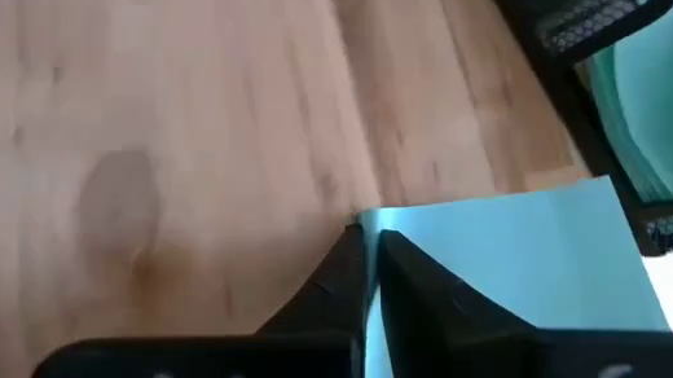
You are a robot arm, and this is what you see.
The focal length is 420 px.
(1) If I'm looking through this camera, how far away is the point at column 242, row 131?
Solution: 0.095 m
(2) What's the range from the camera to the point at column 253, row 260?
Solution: 0.091 m
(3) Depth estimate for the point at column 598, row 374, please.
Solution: 0.036 m
